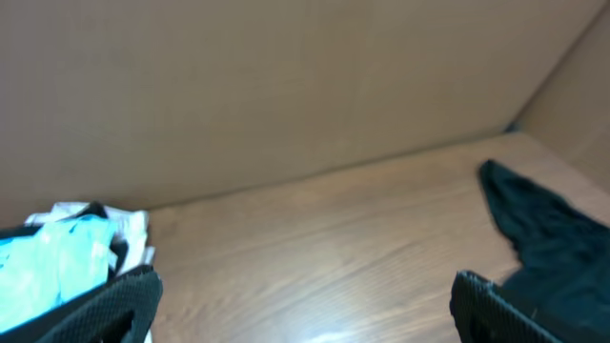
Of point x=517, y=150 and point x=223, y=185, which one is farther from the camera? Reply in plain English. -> The more distant is point x=517, y=150.
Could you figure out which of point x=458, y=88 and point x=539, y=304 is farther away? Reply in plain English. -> Point x=458, y=88 sits farther back.
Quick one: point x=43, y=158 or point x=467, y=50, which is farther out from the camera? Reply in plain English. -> Point x=467, y=50 is the farther one.
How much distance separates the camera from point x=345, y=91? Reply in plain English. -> Depth: 63.2 centimeters.
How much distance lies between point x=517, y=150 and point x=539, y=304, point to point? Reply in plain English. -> Somewhere around 52.8 centimeters.
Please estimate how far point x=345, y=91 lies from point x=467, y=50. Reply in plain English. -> Roughly 29.3 centimeters in a straight line.
